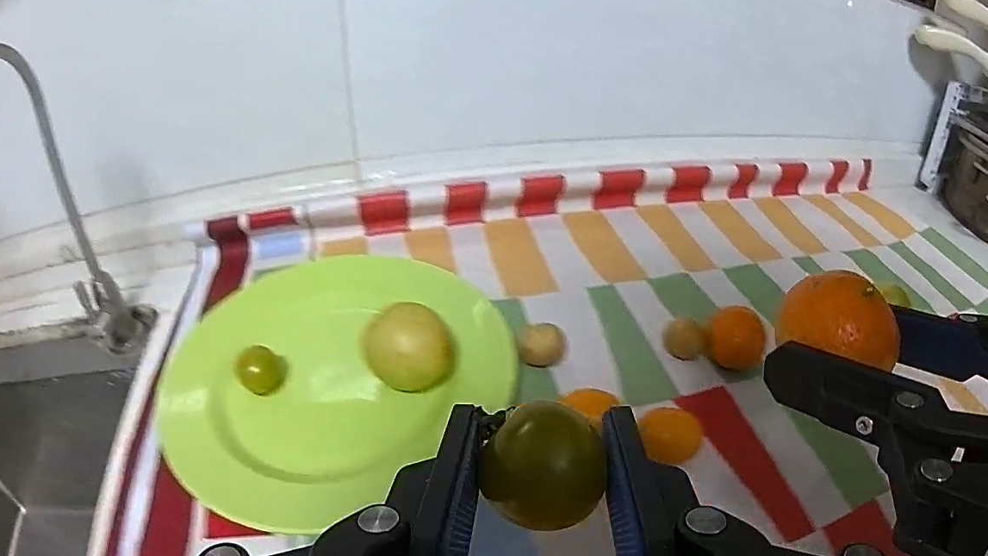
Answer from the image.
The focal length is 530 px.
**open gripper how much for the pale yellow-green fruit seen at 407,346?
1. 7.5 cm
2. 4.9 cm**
2

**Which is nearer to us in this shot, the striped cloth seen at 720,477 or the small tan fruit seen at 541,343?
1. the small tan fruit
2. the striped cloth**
2

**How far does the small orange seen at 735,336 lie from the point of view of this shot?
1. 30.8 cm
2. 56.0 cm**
1

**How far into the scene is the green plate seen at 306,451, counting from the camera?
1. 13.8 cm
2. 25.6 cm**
2

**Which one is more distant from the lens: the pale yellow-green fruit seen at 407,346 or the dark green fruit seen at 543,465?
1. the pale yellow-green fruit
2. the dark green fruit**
1

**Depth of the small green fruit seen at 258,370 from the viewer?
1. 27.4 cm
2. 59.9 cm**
1

